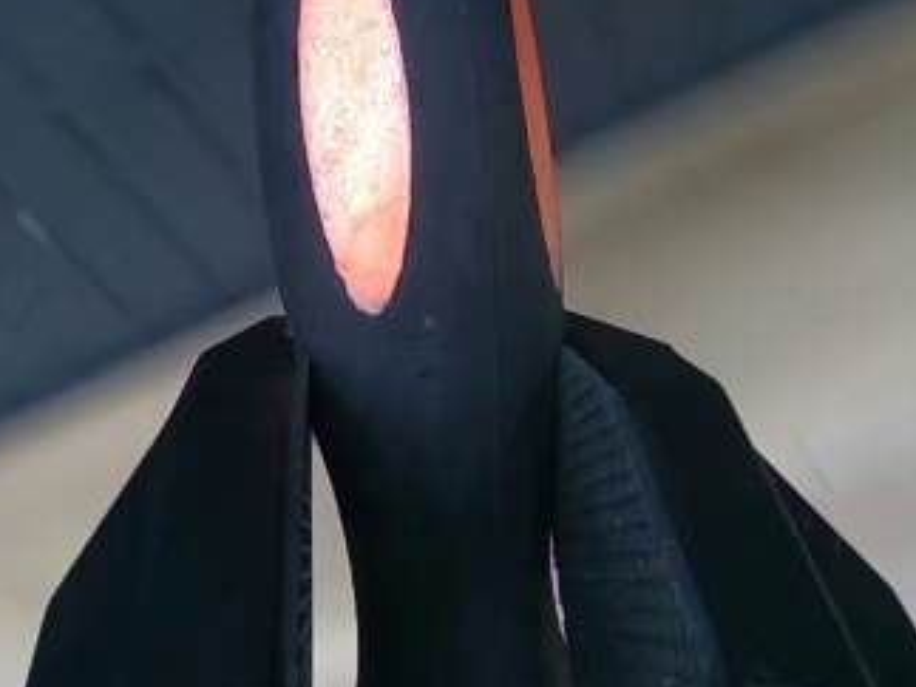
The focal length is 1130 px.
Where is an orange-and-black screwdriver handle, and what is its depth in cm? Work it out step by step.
Pixel: (406, 171)
Edges: (290, 324), (560, 294)
Apparent size = sqrt((560 - 290)^2 + (324 - 294)^2) = 272 px
Actual size ≈ 2.2 cm
Depth = focal length * actual size / apparent size = 1130 * 2.2 / 272 = 9.1 cm
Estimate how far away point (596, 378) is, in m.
0.082
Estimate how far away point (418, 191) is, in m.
0.086
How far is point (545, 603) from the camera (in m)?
0.088
